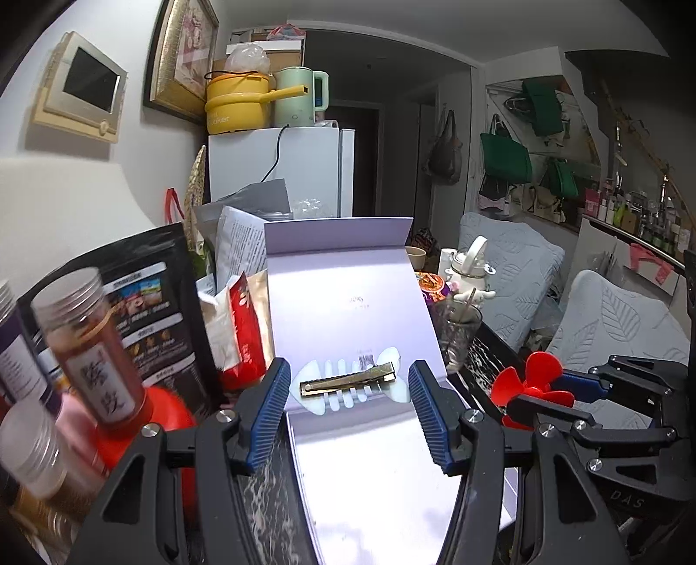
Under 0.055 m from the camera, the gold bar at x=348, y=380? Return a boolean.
false
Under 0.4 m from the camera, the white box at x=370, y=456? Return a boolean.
true
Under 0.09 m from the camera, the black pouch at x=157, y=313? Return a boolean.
false
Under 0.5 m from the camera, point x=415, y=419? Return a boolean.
true
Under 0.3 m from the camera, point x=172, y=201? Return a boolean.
false
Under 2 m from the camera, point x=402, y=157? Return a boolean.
false
